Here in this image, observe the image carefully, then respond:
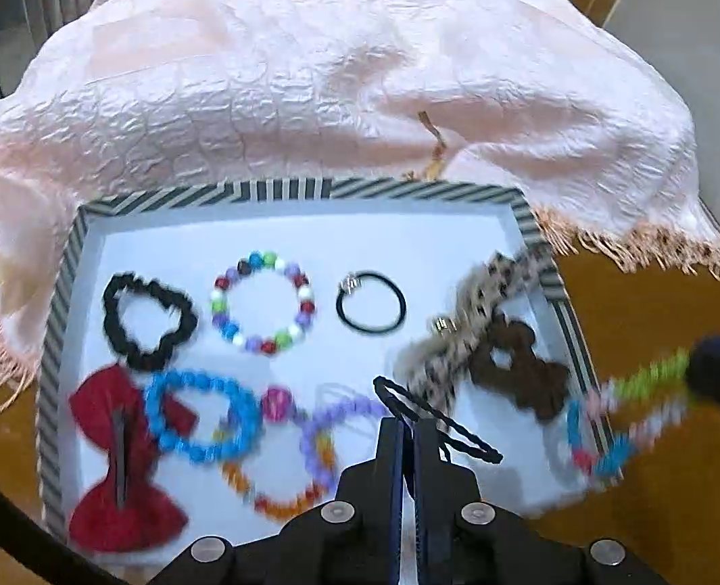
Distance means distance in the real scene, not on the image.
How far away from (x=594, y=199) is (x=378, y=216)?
0.205 meters

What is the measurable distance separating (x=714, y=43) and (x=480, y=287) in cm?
52.3

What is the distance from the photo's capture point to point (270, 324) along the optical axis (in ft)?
0.827

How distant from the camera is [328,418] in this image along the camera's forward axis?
0.742ft

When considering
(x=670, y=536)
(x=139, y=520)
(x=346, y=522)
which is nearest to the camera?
(x=346, y=522)

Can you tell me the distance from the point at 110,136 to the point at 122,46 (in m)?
0.066

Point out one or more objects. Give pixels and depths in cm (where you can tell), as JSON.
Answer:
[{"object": "black hair tie", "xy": [441, 420]}, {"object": "bead bracelet", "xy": [622, 420]}, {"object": "tray", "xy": [301, 189], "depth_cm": 27.3}]

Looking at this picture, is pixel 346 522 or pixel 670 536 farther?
pixel 670 536

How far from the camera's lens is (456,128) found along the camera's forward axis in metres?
0.320

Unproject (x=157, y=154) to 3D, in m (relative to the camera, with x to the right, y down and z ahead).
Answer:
(-0.138, -0.094, 0.246)

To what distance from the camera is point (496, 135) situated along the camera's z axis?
0.318 meters

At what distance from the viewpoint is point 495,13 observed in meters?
0.296

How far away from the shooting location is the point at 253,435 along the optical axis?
0.686ft

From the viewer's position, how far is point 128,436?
0.628ft

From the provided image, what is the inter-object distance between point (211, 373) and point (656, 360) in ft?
1.123

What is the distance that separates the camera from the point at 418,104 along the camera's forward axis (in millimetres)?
300

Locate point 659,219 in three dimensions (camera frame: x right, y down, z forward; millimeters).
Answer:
(312, -85, 352)

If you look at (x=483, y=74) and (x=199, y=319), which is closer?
(x=199, y=319)
